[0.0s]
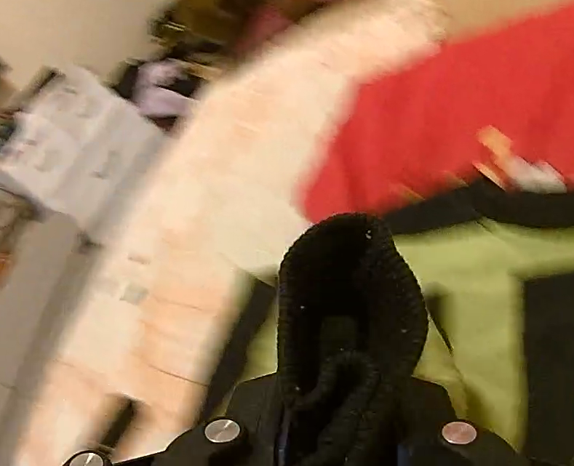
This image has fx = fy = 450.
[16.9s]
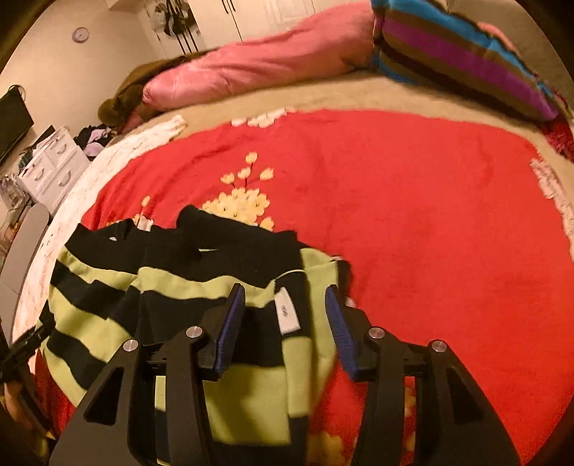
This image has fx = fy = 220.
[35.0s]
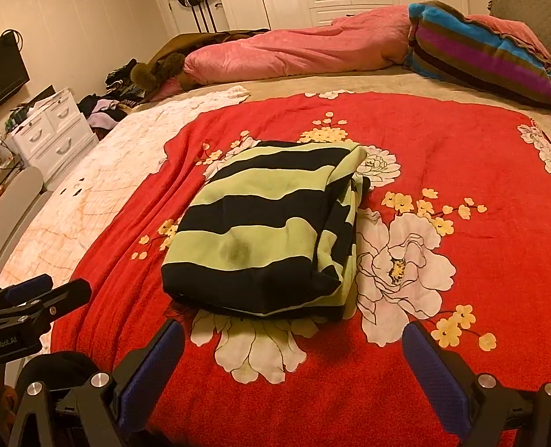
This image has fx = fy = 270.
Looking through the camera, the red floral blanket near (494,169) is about 0.313 m away.
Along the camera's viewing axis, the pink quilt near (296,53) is 0.776 m out.
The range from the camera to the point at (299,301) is 0.195 m.
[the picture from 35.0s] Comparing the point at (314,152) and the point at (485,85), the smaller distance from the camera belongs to the point at (314,152).
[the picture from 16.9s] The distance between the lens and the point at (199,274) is 0.154 m.
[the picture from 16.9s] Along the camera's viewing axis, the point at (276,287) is 0.136 m out.
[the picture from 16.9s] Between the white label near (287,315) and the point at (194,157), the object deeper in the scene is the point at (194,157).
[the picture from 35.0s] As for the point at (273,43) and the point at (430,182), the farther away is the point at (273,43).
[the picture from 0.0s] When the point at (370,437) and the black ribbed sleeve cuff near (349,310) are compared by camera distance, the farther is the black ribbed sleeve cuff near (349,310).
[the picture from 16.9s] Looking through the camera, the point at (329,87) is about 0.430 m away.
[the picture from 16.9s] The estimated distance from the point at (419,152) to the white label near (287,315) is 0.231 m.
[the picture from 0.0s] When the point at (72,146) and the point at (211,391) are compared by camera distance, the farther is the point at (72,146).
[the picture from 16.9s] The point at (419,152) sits 0.210 m from the camera.
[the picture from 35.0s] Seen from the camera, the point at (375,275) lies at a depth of 0.244 m.
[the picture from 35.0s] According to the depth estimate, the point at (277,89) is 0.766 m from the camera.
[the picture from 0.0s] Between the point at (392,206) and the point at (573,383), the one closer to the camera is the point at (573,383).
